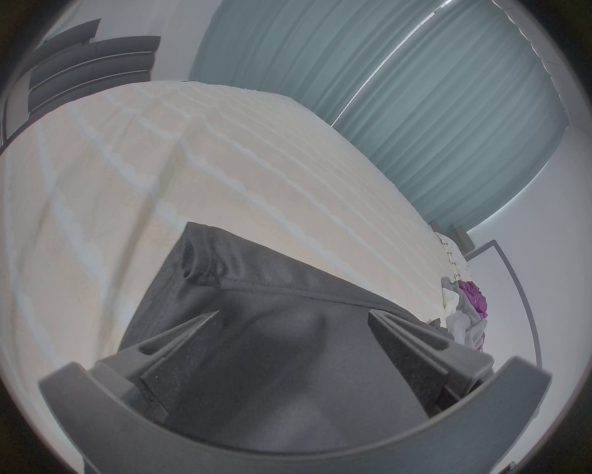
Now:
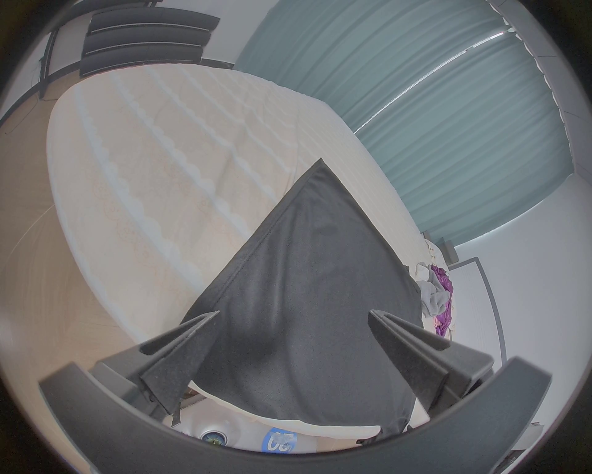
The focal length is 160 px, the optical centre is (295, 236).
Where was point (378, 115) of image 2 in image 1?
[355, 99]
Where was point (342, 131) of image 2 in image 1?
[311, 125]
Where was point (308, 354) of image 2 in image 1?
out of view
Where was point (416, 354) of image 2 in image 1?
on the gripper
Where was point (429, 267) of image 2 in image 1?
[457, 285]
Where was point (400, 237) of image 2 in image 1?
[418, 262]
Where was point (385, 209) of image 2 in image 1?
[392, 225]
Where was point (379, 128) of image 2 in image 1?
[359, 114]
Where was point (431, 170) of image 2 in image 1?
[428, 151]
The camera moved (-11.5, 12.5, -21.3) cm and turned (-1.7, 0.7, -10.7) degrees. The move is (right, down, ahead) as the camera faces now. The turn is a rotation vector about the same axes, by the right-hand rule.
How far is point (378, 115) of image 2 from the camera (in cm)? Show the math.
In image 1: (355, 99)
Lens distortion: too large to triangulate
Depth ≈ 113.5 cm
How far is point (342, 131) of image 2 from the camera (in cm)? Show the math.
In image 1: (311, 125)
Lens distortion: too large to triangulate
Depth ≈ 76.7 cm
